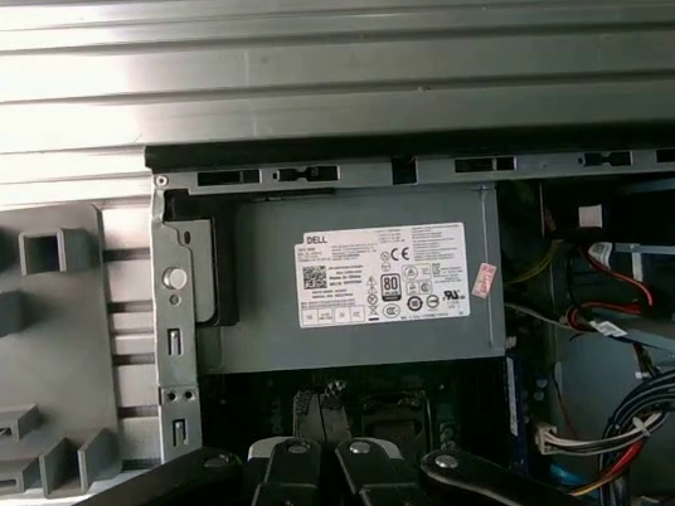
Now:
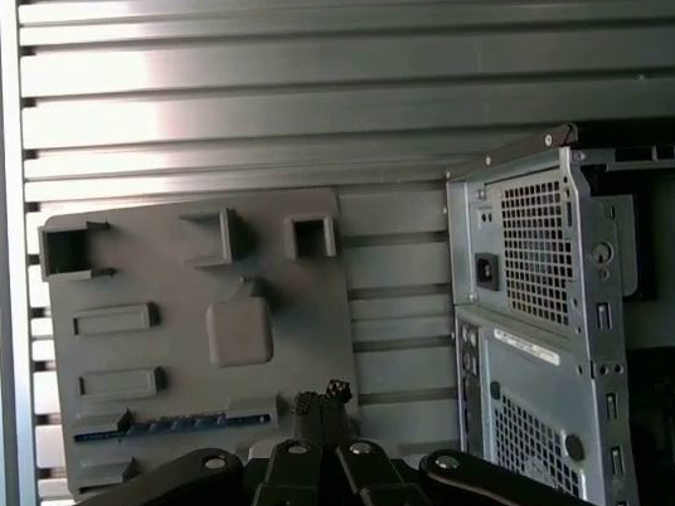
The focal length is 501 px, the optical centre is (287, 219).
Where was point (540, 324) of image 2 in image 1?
hidden
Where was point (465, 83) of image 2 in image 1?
[231, 97]
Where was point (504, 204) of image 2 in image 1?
hidden
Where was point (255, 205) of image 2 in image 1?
[10, 220]
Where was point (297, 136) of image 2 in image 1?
[61, 151]
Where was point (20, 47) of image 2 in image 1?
out of view
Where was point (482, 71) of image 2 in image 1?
[249, 84]
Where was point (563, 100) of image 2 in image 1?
[331, 113]
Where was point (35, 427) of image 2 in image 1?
out of view
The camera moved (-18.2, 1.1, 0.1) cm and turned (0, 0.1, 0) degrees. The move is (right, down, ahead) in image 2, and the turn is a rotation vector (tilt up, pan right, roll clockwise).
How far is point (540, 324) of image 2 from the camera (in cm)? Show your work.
Same point in image 1: hidden, so can't triangulate
Estimated depth ~ 27.0 cm
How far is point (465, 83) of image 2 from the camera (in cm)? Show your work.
Same point in image 1: (231, 97)
Lens distortion: small
Without the rotation = (231, 97) rotated by (0, -0.1, 0) degrees = (230, 97)
Shift in x = 230 - 465 = -235 px
Pixels from centre = 230 - 287 = -57 px
Depth = (focal length * move right - pixels from centre * move ahead) / shift = (501 * (-18.2) - (-57) * 0.1) / (-235) = (-9118.2 - (-5.7)) / (-235) = -9112.5 / (-235) = 38.8 cm
